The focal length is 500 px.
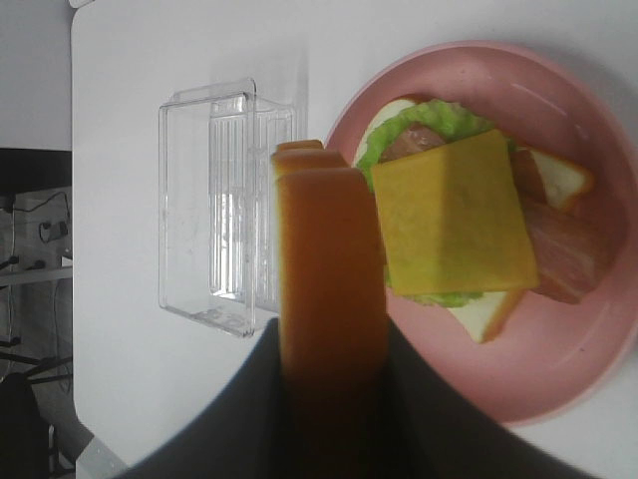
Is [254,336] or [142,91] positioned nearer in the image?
[254,336]

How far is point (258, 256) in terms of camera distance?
438mm

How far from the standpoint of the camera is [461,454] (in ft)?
0.21

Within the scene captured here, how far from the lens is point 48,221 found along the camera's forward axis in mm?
2898

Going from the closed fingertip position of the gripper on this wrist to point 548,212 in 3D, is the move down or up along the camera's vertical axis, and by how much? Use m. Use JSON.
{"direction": "up", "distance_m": 0.036}

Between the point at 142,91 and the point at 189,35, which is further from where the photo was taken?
the point at 142,91

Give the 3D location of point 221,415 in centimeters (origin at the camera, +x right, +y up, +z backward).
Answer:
(-1.5, -3.0, -7.7)

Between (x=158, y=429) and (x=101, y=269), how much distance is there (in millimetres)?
229

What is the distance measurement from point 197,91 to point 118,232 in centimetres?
30.0

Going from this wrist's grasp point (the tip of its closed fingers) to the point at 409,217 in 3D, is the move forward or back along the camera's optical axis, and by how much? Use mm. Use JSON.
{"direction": "forward", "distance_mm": 161}

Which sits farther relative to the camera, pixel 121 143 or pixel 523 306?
pixel 121 143

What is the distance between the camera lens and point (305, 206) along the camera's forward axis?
91 millimetres

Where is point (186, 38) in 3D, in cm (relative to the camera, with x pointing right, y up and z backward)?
(-13.5, 18.7, -51.4)

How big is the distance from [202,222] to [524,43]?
33.3cm

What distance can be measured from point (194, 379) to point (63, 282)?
8.470 ft

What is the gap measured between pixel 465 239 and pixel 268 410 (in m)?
0.20

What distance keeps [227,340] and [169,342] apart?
0.11 metres

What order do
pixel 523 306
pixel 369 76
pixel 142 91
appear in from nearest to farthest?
pixel 523 306, pixel 369 76, pixel 142 91

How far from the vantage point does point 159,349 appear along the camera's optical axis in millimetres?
578

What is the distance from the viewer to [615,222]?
238 mm

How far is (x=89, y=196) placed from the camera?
70.5 cm

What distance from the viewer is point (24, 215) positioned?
3.18m

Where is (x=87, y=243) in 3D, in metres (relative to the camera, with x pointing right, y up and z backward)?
(-0.330, -0.032, -0.716)

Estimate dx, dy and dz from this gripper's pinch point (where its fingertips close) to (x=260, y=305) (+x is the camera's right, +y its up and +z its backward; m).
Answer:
(-0.051, -0.043, -0.318)

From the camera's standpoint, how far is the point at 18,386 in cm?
213.5

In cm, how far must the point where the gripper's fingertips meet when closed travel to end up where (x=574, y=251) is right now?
16.5

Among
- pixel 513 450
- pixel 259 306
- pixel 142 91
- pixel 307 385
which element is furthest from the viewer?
pixel 142 91
